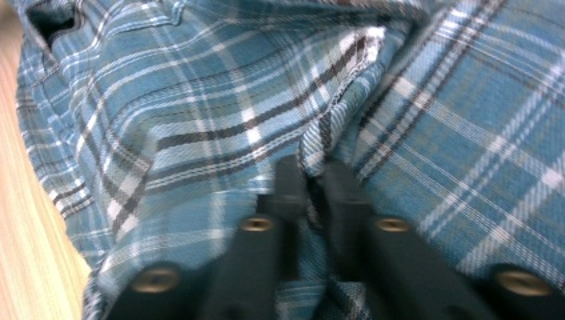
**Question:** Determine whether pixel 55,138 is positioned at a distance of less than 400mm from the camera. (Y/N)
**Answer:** Y

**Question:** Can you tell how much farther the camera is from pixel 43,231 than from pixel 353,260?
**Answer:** 87mm

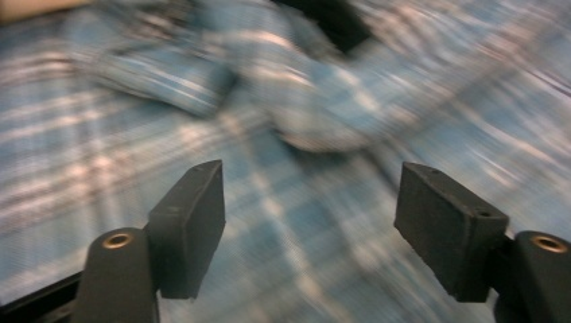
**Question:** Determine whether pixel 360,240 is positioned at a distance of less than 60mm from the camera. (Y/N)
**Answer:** N

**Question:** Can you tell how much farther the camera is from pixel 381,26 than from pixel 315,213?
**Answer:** 67mm

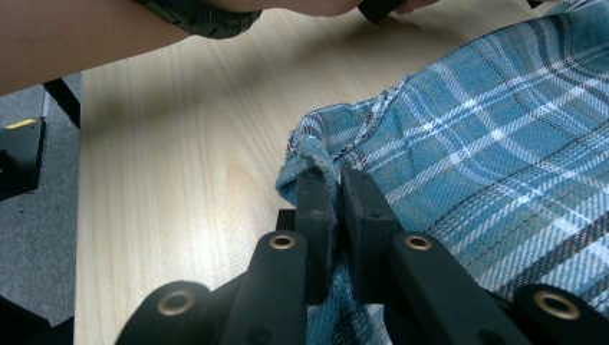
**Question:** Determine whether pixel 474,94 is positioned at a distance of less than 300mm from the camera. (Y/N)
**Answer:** Y

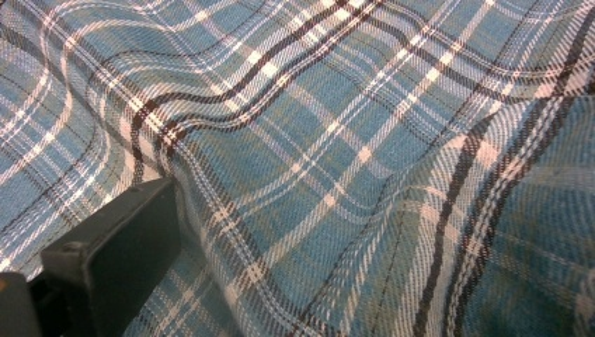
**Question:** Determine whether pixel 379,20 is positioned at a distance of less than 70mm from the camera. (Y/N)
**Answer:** N

